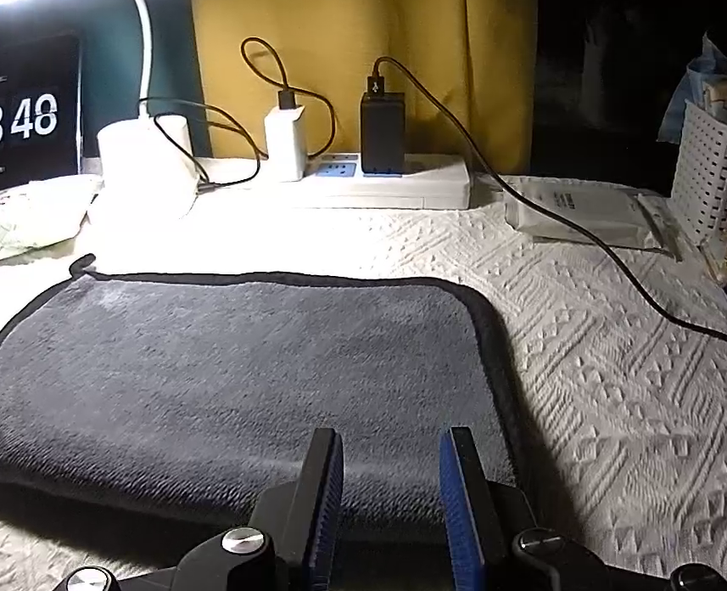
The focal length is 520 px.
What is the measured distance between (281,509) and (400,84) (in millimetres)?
439

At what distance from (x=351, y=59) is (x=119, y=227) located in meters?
0.26

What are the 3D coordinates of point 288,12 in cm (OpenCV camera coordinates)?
(-7.1, -26.0, 42.9)

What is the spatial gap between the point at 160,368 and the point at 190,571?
235 millimetres

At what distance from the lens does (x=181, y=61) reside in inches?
18.85

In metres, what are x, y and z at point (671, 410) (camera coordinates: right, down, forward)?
(0.172, 0.064, 0.251)

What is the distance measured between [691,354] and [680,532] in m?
0.14

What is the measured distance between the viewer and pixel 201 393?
26.7 centimetres

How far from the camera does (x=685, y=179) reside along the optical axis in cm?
42.1

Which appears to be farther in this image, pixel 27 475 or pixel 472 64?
pixel 472 64

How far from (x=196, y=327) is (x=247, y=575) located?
261mm

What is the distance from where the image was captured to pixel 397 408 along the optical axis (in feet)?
0.83

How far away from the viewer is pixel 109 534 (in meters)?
0.20

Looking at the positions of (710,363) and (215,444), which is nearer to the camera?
(215,444)

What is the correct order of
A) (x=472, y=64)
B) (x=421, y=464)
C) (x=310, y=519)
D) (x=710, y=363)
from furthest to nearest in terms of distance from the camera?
(x=472, y=64), (x=710, y=363), (x=421, y=464), (x=310, y=519)

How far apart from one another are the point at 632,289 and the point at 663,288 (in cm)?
2.9

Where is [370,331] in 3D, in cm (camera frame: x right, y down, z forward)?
(0.4, 2.1, 30.6)

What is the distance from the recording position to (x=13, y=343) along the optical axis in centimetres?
26.2

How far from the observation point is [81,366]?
284 mm

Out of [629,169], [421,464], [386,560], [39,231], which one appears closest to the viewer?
[386,560]

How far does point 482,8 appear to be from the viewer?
1.284ft

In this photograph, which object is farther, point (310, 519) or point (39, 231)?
point (39, 231)

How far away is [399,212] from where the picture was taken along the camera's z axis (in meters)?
0.45
